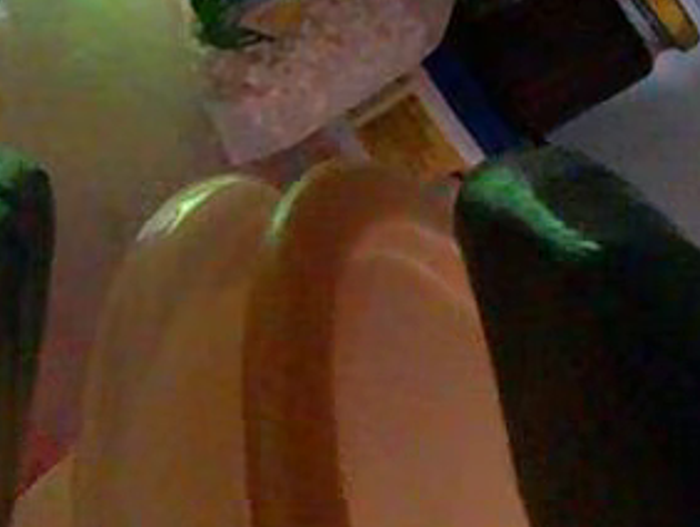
Question: How much distance separates the camera from the spot at pixel [140, 41], in cm? Just the number.
Answer: 29.2

Question: What's the range from the camera to the spot at pixel [542, 219], in cm? Just the number.
Answer: 8.8

Question: Does the spot at pixel [301, 463] sit beyond the 25 cm mark from the camera?
Answer: No.

Question: What's the distance to the spot at pixel [646, 68] from the camera position, in cm? Just the number.
Answer: 44.2

Question: Which is at a greater distance from the camera, the spot at pixel [256, 21] or the spot at pixel [594, 33]?
Answer: spot at pixel [594, 33]

